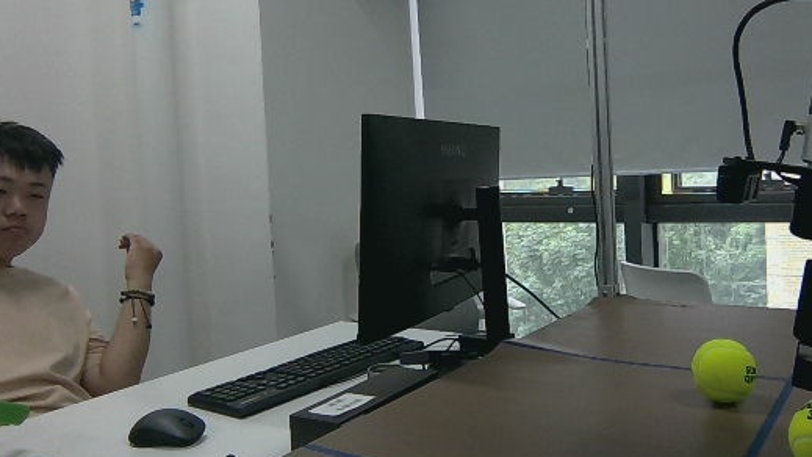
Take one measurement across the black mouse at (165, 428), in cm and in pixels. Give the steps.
Real size ≈ 9.9 cm
Endpoints: (132, 428), (204, 428)
Apparent size = 204 - 132 = 72 px
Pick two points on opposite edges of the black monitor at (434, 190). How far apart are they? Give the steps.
Real size ≈ 31.3 cm
Endpoints: (434, 121), (434, 315)
Apparent size = 315 - 121 = 194 px
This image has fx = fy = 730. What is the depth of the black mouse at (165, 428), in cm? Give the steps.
Distance from the camera = focal length * real size / apparent size = 730 * 9.9 / 72 = 100.4 cm
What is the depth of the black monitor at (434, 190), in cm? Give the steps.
Distance from the camera = focal length * real size / apparent size = 730 * 31.3 / 194 = 117.8 cm
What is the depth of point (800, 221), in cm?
58.0
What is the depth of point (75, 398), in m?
1.332
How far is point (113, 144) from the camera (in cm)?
241.6
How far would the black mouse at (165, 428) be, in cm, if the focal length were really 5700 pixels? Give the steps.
Distance from the camera = focal length * real size / apparent size = 5700 * 9.9 / 72 = 783.8 cm
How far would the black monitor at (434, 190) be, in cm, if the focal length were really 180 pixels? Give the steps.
Distance from the camera = focal length * real size / apparent size = 180 * 31.3 / 194 = 29.0 cm
